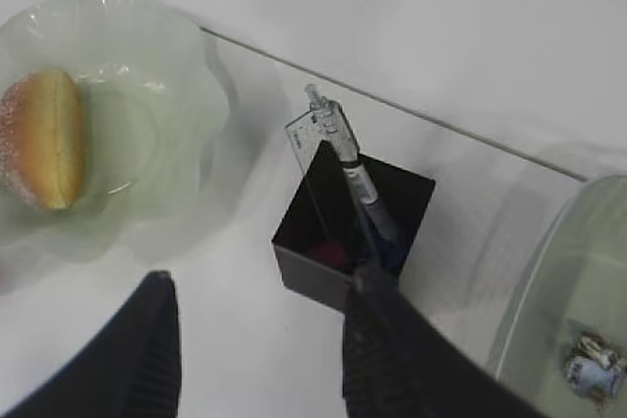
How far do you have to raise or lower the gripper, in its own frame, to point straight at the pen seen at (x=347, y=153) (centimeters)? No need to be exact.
Down: 8 cm
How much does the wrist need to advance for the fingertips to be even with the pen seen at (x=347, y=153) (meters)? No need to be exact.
Roughly 0.23 m
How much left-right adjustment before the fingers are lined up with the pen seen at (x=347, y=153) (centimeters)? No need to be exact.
Right: 6 cm
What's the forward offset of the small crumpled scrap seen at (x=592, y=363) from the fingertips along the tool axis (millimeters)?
Roughly 208 mm
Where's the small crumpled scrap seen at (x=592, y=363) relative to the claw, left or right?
Right
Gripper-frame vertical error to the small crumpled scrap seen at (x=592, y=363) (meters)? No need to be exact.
Down: 0.21 m
